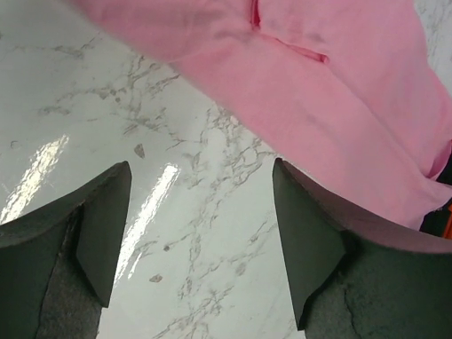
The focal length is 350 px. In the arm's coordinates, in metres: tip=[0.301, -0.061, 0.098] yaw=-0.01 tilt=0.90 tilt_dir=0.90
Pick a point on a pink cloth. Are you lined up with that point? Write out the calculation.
Pink cloth: at (282, 12)
Where the gripper would land if it went straight down: (115, 134)
Gap right in the picture ≈ 0.140 m
Gap up in the picture ≈ 0.080 m
Picture right, in the arm's axes = (cos(yaw), sin(yaw)) = (cos(-0.01), sin(-0.01)) = (1.000, -0.010)
Picture up, in the arm's axes = (-sin(yaw), cos(yaw)) = (0.010, 1.000)
Move = gap right * picture right + gap up * picture up = 0.140 * (1.000, -0.010) + 0.080 * (0.010, 1.000) = (0.141, 0.079) m
New position = tip + move = (0.301, -0.061) + (0.141, 0.079) = (0.442, 0.018) m
Length of the move = sqrt(0.141^2 + 0.079^2) = 0.162 m
Lined up (within 0.02 m)? 0.162 >= 0.02, so no
